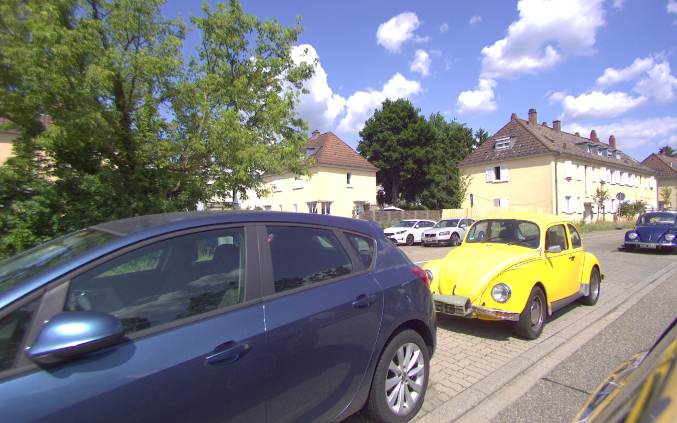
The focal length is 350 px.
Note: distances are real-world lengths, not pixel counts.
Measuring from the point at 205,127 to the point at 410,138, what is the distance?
30.4 meters

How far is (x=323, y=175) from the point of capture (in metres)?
33.0

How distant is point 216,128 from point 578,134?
44.3 meters

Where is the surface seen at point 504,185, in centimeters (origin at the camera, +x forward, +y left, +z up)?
(3196, -1558, 190)

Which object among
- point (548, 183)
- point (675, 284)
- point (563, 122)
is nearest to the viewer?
point (675, 284)

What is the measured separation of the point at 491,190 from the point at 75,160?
31969 mm

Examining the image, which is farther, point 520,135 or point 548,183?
point 520,135

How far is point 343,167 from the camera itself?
3448 cm

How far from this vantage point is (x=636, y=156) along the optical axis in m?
45.9

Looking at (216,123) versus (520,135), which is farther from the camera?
(520,135)

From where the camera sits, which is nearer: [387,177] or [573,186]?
[573,186]

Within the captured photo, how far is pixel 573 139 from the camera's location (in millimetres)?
36452

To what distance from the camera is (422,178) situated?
39886 millimetres

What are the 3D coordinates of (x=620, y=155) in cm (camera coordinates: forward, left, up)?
(3966, -3249, 560)

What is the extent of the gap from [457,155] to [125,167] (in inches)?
1924

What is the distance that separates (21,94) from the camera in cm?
739

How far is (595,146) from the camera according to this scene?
35780 millimetres

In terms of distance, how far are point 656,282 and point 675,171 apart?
6237 centimetres

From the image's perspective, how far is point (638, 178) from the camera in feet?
130

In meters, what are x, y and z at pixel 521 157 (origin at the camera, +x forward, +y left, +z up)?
(30.66, -16.43, 4.18)

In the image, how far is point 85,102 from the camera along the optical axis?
21.7 feet

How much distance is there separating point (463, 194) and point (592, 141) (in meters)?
17.3

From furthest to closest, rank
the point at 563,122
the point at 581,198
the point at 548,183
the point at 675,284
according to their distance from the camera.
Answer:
the point at 563,122
the point at 581,198
the point at 548,183
the point at 675,284
